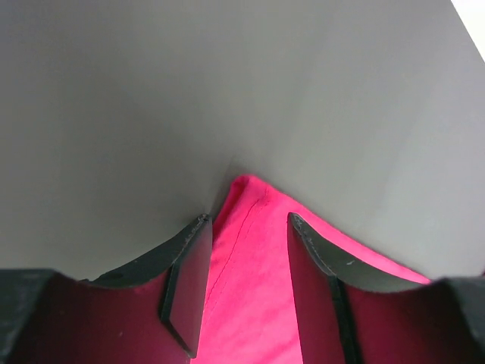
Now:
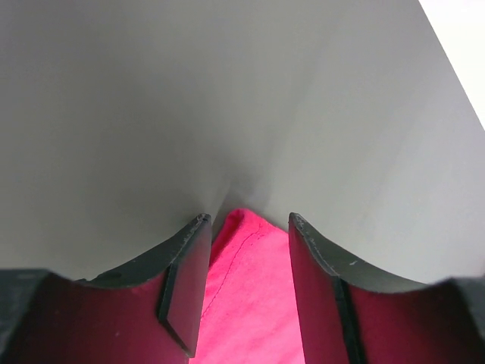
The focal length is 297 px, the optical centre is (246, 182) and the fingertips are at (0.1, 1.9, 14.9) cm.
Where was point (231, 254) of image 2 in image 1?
[238, 222]
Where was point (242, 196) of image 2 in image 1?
[245, 162]
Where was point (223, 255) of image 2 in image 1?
[231, 223]
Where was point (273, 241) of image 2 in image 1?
[282, 209]
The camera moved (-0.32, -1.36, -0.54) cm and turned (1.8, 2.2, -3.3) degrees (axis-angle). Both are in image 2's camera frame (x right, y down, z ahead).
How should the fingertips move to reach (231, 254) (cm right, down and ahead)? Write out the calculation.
In image 1: (238, 222)
Lens distortion: small
With the camera's turn undone = (238, 222) rotated by (-1.8, -2.2, 3.3) degrees = (224, 231)
Disparity in y = 231 − 254 = -23 px
Pixels from centre = 231 − 182 = 49 px
Depth = (focal length × move down − pixels from centre × move ahead) / disparity = (297 × (-1.36) − 49 × (-0.54)) / (-23) = (-403.92 − (-26.46)) / (-23) = -377.46 / (-23) = 16.4 cm
Right of the camera = (x − centre x) × depth / focal length = (231 − 246) × 16.4 / 297 = -0.8 cm
Down from the camera = (y − centre y) × depth / focal length = (254 − 182) × 16.4 / 297 = 4.0 cm
Offset = (right, down, depth) − fingertips = (-0.8, 4.0, 16.4) − (0.1, 1.9, 14.9) = (-0.9, 2.1, 1.5) cm
Between the fingers? no
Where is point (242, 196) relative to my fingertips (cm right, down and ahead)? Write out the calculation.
In image 1: (245, 162)
Lens distortion: small
With the camera's turn undone = (245, 162) rotated by (-1.8, -2.2, 3.3) degrees = (234, 171)
Disparity in y = 171 − 196 = -25 px
Pixels from centre = 171 − 182 = -11 px
Depth = (focal length × move down − pixels from centre × move ahead) / disparity = (297 × (-1.36) − (-11) × (-0.54)) / (-25) = (-403.92 − 5.94) / (-25) = -409.86 / (-25) = 16.4 cm
Right of the camera = (x − centre x) × depth / focal length = (242 − 246) × 16.4 / 297 = -0.2 cm
Down from the camera = (y − centre y) × depth / focal length = (196 − 182) × 16.4 / 297 = 0.8 cm
Offset = (right, down, depth) − fingertips = (-0.2, 0.8, 16.4) − (0.1, 1.9, 14.9) = (-0.3, -1.1, 1.5) cm
Between the fingers? no
